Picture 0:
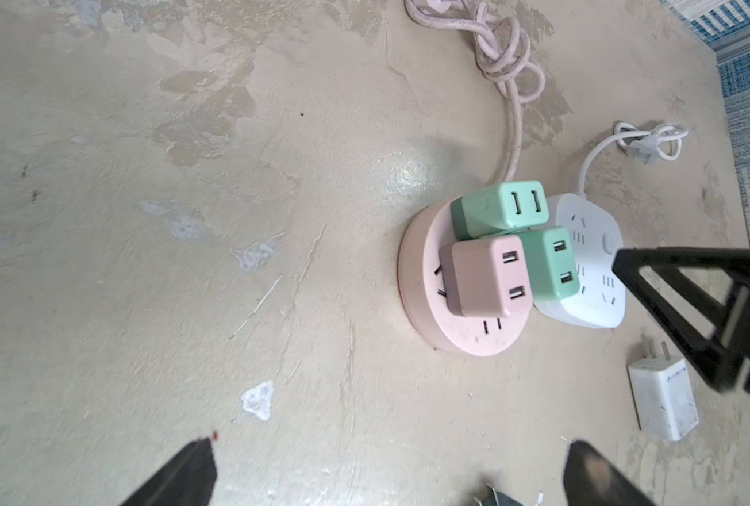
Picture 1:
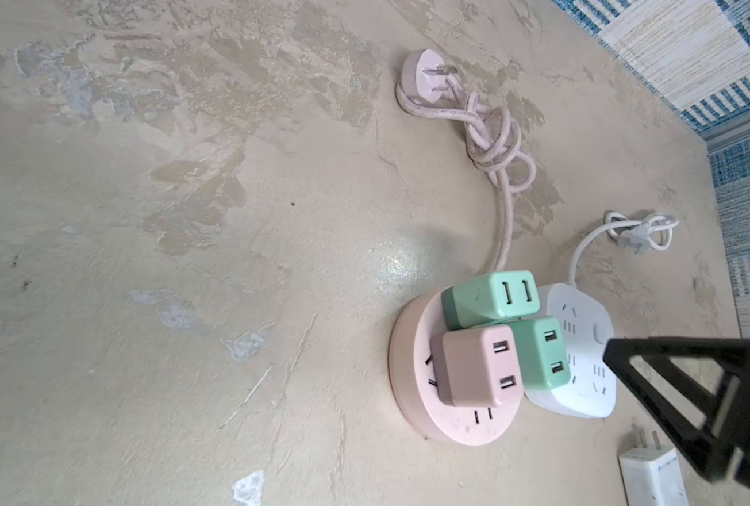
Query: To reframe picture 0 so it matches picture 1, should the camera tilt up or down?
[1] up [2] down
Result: [1]
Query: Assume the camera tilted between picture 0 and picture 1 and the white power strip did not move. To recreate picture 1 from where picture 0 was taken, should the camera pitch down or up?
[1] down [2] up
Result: [2]
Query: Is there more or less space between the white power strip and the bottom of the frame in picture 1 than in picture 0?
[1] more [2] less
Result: [2]
